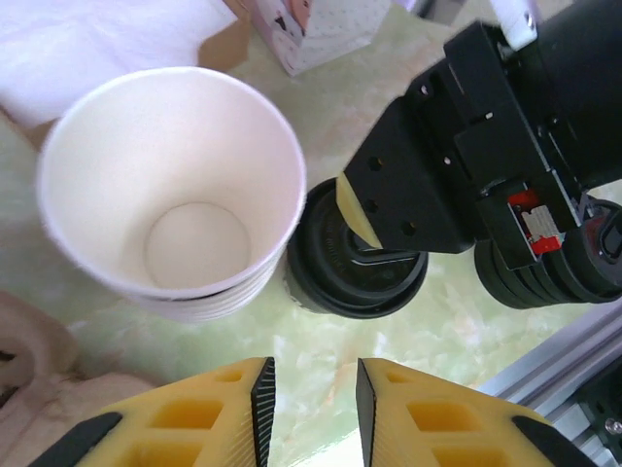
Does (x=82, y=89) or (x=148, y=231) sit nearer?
(x=148, y=231)

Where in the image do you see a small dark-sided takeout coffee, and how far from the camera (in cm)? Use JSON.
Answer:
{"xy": [327, 281], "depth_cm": 21.0}

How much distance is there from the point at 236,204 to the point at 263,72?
21.5 centimetres

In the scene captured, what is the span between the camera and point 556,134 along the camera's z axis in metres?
0.110

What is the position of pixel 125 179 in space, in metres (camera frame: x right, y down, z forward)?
(-0.083, -0.024, 0.170)

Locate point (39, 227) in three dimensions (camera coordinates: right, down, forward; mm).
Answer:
(-212, -5, 295)

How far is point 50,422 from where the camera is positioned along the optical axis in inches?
7.70

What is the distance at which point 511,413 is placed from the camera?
6.2 cm

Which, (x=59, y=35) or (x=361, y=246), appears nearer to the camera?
(x=361, y=246)

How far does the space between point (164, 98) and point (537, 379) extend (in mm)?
389

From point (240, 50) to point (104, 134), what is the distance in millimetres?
256

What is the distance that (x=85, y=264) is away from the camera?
0.377 ft

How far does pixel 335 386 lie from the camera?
0.310 metres

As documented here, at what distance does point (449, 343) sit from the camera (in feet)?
1.125

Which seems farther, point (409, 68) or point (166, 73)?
point (409, 68)

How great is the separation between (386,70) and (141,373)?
0.379 metres

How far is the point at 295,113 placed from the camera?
37.8cm

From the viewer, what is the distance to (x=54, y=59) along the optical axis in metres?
0.308
